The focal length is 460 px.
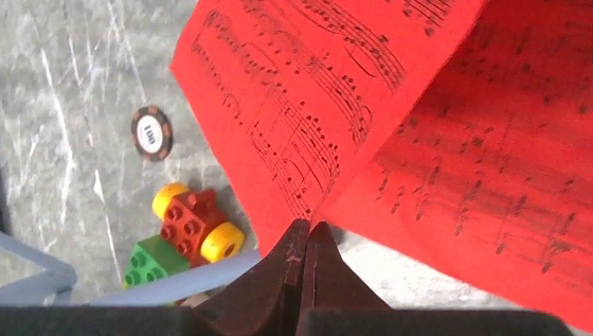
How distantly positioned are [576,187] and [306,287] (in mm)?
156

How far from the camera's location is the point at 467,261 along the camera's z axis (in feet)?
0.727

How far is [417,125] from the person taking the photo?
22.7 cm

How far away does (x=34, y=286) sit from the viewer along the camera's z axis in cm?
34.1

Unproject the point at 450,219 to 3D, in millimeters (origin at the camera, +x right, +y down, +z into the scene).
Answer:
(77, 26, 224)

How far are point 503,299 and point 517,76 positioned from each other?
0.108 m

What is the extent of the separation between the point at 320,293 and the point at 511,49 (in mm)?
163

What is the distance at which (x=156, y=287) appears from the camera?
0.240 m

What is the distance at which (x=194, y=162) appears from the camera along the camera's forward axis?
322 mm

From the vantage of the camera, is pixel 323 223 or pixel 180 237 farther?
pixel 180 237

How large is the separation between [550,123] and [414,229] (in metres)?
0.083

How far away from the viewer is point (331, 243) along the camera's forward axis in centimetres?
11.8

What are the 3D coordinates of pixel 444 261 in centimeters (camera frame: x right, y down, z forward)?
(7.6, 4.8, 23.0)

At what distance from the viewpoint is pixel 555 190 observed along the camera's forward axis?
194mm

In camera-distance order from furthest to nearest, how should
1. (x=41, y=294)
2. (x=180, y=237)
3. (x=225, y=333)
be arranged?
(x=41, y=294) → (x=180, y=237) → (x=225, y=333)

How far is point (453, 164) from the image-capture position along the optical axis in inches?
8.64

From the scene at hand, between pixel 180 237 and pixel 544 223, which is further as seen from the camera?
pixel 180 237

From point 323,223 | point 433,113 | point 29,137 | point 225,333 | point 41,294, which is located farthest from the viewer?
point 29,137

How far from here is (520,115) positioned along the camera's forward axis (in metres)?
0.199

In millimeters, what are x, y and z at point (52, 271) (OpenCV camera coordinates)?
(-182, 78, 353)

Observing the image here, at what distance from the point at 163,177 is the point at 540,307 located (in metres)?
0.258

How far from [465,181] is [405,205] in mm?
34

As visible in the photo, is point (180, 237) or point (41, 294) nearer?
point (180, 237)
